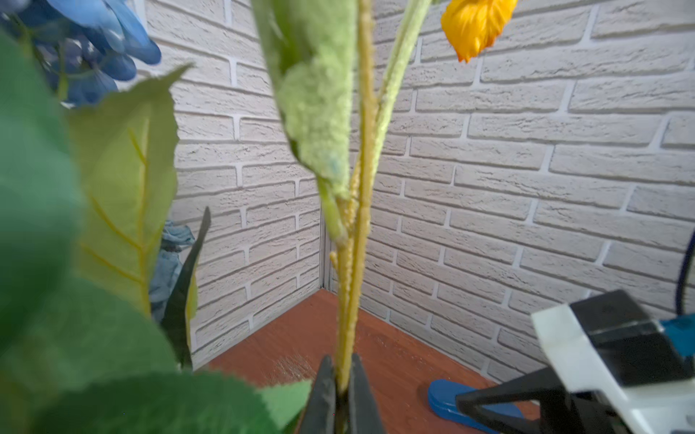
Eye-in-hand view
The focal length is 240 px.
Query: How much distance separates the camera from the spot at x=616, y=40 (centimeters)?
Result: Depth: 36.3 cm.
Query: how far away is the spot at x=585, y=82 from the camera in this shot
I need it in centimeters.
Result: The spot at x=585, y=82 sits about 39.0 cm away.
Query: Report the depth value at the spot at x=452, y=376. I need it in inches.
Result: The spot at x=452, y=376 sits about 21.5 in away.
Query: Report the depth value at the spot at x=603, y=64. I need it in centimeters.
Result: I'd estimate 37.6 cm.
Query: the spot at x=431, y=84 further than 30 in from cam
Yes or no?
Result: No.
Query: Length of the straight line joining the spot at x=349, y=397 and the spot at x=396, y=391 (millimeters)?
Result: It's about 525 mm.
